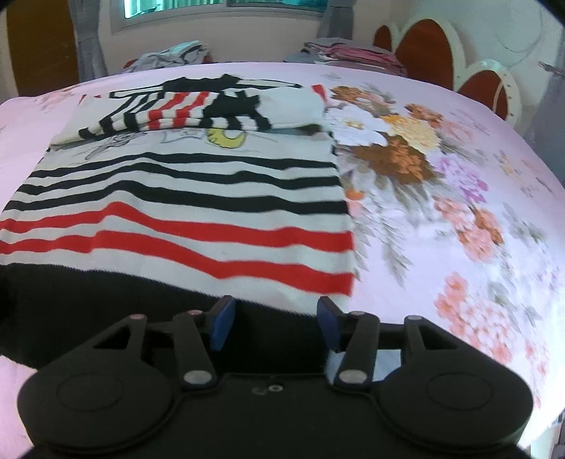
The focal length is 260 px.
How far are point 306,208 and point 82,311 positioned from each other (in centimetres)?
19.4

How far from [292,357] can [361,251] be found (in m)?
0.10

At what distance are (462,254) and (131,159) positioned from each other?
1.221 ft

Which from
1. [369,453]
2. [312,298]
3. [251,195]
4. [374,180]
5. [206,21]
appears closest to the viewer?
[369,453]

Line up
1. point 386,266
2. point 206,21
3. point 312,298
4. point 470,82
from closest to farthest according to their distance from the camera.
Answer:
point 312,298
point 386,266
point 470,82
point 206,21

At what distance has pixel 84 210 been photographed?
211mm

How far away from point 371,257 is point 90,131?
15.81 inches

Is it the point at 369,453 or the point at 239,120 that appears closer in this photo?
the point at 369,453

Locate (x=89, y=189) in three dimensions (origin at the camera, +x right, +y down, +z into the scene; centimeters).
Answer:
(-20.4, -5.5, 23.3)

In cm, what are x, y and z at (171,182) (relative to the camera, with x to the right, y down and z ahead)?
(-10.2, -5.6, 24.1)

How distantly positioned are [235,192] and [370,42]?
81.86 inches

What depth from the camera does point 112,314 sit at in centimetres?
14.2

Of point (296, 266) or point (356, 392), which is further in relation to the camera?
point (296, 266)

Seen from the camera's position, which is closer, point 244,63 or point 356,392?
point 356,392

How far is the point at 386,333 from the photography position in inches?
3.23

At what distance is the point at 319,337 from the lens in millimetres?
149

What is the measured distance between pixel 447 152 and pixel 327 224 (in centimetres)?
29.8

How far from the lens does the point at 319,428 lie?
0.04 m

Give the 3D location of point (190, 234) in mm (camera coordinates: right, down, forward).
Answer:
(-67, -3, 200)

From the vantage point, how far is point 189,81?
1.473 feet

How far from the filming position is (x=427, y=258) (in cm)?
19.9

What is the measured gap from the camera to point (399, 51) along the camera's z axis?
117.5 centimetres

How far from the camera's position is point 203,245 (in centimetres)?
19.5
